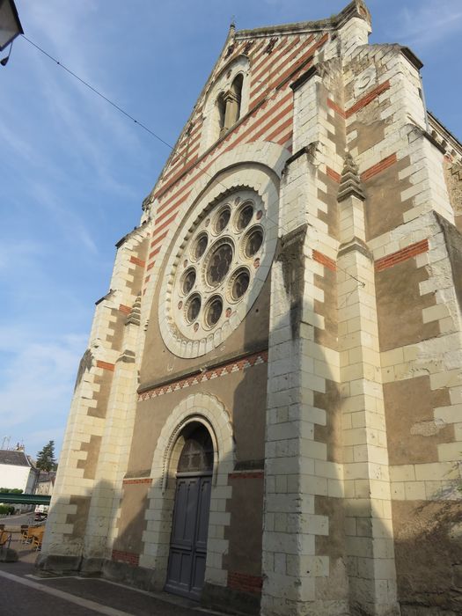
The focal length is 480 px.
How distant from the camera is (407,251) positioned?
774 cm

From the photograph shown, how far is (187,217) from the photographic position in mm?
14273

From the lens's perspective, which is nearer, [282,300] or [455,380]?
[455,380]

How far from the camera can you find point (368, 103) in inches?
382

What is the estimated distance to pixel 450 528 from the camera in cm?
591

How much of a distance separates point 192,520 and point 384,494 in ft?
15.6

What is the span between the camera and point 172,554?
1006 cm

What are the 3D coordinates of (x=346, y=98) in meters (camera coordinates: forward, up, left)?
(10.31, 4.55, -2.50)

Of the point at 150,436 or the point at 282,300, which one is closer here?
the point at 282,300

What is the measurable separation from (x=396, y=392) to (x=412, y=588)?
255cm

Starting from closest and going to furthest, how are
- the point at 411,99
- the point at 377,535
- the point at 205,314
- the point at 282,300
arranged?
the point at 377,535, the point at 282,300, the point at 411,99, the point at 205,314

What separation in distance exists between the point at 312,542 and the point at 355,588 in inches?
35.9

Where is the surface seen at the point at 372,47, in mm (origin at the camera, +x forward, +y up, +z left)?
(10102, 5535, -3006)

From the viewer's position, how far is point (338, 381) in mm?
7387

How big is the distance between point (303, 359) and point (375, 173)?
13.6ft

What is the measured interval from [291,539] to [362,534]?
1062 mm

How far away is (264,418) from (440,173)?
525 cm

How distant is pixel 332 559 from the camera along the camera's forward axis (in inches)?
245

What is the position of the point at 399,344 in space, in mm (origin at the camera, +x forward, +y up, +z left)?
(7359, -564, -2598)

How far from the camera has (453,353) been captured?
21.4 feet

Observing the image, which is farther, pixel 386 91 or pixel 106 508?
pixel 106 508

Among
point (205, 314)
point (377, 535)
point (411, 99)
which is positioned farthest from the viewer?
point (205, 314)

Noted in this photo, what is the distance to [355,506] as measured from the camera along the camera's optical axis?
21.6ft
